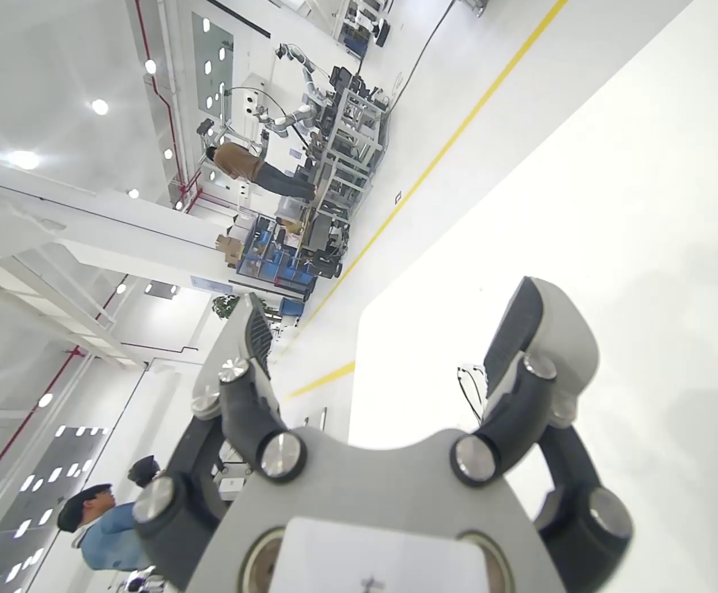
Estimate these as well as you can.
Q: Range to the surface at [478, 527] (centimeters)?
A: Depth: 5.0 centimeters.
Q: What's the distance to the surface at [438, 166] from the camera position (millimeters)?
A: Approximately 2006 millimeters.
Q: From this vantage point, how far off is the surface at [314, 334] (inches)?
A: Somewhere near 181.5 inches.
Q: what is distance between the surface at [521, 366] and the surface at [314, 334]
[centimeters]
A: About 464.9 centimeters, straight-line.
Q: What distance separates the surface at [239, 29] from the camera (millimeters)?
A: I'd estimate 4348 millimeters.
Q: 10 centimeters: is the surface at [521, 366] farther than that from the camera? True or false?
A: False
